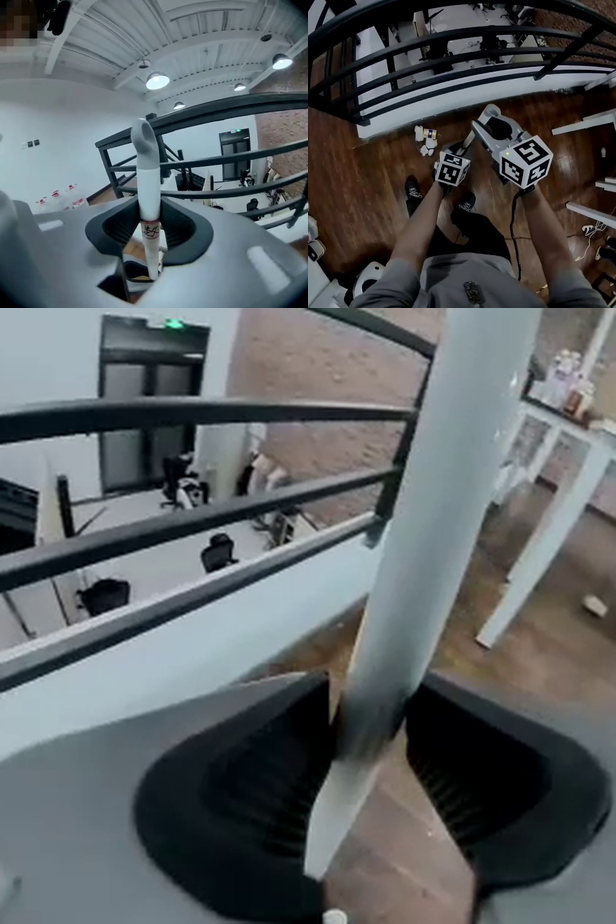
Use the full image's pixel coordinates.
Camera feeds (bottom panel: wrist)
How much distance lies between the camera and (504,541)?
166.4cm

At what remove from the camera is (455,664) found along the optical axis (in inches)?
38.27

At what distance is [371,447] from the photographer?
4163mm

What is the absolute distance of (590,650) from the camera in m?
1.115

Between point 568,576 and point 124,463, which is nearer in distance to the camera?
point 568,576

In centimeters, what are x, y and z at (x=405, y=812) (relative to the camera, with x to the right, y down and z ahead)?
(18.8, 42.5, 68.1)

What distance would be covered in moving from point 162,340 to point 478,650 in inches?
250.52

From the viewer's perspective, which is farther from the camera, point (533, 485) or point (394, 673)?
point (533, 485)

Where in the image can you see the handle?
(460, 399)

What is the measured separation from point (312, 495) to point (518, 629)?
0.969 m

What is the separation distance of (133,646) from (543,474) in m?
3.945

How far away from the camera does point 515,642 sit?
1.086 meters

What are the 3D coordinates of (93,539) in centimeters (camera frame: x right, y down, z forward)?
(-29.1, -8.8, 41.4)

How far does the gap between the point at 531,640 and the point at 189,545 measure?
4982mm

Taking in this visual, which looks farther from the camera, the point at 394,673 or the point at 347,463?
the point at 347,463

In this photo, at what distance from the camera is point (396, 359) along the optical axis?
3.284 meters

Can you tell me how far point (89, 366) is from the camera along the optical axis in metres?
3.765

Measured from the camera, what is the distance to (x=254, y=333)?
14.893ft
